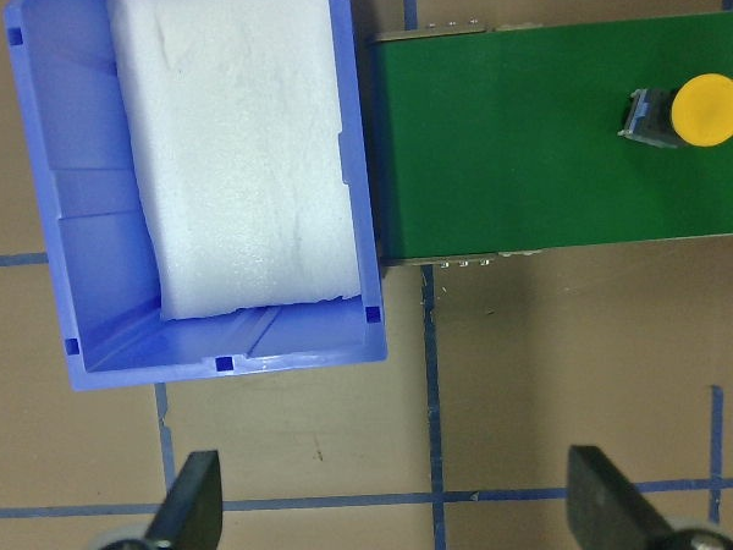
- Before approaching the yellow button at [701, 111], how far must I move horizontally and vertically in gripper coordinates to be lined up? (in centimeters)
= right: 19.3, up: 12.4
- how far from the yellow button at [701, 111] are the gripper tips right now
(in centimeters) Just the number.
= 28.9
